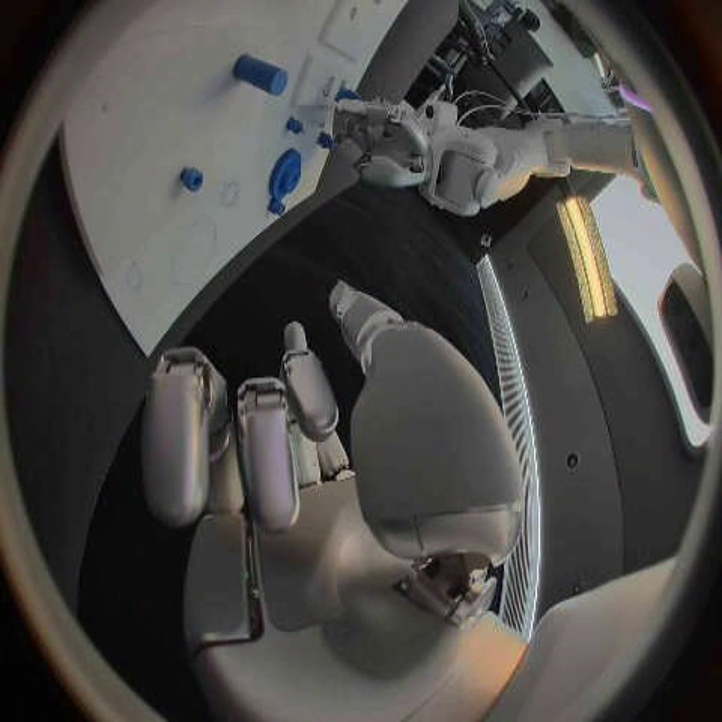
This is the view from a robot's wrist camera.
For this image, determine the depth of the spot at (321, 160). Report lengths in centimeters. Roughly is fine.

approx. 30 centimetres

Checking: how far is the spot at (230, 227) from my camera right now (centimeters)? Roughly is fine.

approx. 20 centimetres

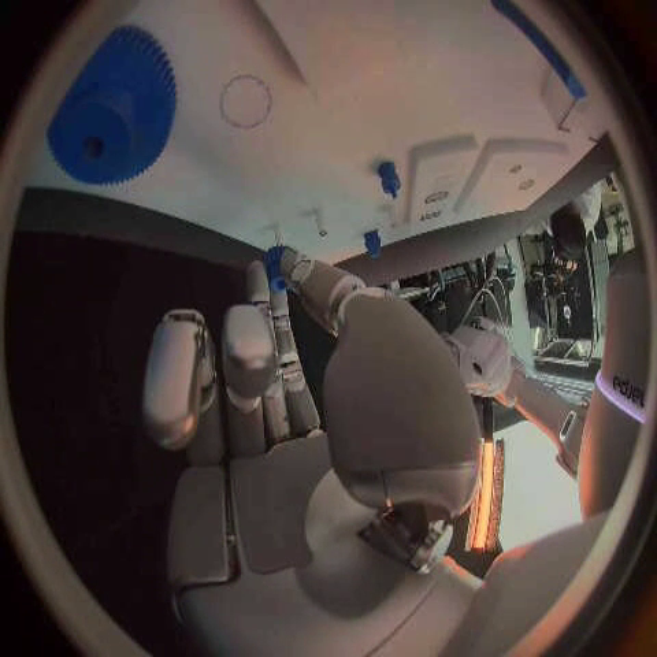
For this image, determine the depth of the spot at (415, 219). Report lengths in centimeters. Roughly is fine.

approx. 19 centimetres

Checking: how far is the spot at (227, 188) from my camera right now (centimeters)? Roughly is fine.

approx. 10 centimetres

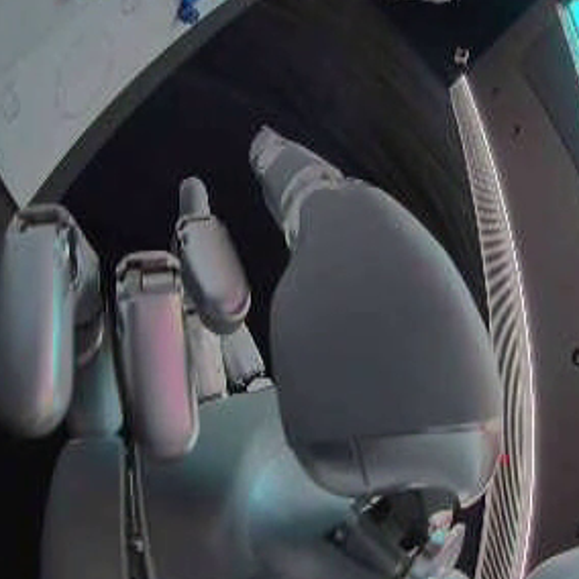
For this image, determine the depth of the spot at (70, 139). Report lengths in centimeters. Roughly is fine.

approx. 17 centimetres

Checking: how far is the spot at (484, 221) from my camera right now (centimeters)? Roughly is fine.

approx. 139 centimetres

